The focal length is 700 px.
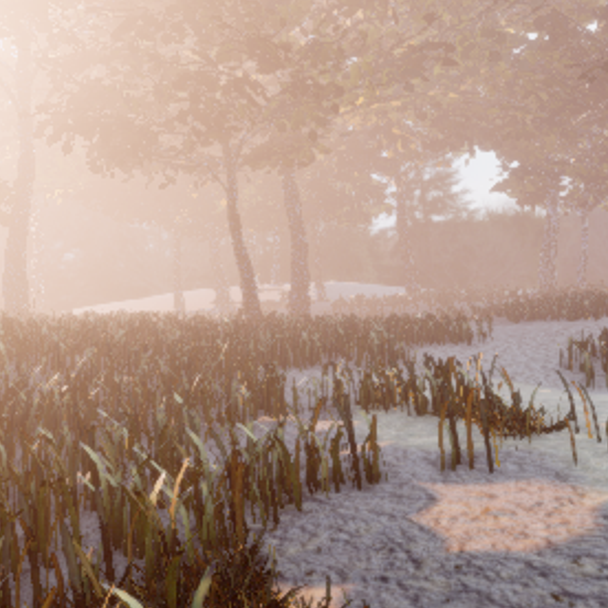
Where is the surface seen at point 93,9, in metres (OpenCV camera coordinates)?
(-9.32, -12.87, 29.56)

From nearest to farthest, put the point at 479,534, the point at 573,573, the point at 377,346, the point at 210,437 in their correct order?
the point at 573,573 < the point at 479,534 < the point at 210,437 < the point at 377,346

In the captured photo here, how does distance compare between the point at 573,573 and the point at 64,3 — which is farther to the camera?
the point at 64,3

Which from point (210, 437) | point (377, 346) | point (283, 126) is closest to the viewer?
point (210, 437)

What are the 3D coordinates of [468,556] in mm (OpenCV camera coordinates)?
(1438, 2326, 6878)

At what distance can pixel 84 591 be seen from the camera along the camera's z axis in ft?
16.0

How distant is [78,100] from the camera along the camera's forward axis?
108 ft

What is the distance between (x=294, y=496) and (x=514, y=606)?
3.93m

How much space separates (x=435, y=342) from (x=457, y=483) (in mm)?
22394

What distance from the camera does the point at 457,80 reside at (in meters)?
50.0

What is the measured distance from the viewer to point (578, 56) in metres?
53.4

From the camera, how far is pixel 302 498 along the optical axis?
30.0 ft

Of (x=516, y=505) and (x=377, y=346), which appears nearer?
(x=516, y=505)

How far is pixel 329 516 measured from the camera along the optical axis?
8.34 m

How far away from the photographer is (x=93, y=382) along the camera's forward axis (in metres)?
15.1

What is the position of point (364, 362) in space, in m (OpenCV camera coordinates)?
(1.84, 1.98, 24.89)

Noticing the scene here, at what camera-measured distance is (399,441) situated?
1217 centimetres

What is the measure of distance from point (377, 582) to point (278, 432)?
3340 mm

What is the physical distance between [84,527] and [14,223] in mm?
34955

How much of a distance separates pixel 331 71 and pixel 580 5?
1199 inches

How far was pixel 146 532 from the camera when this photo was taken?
638 centimetres

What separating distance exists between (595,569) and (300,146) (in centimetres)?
3599
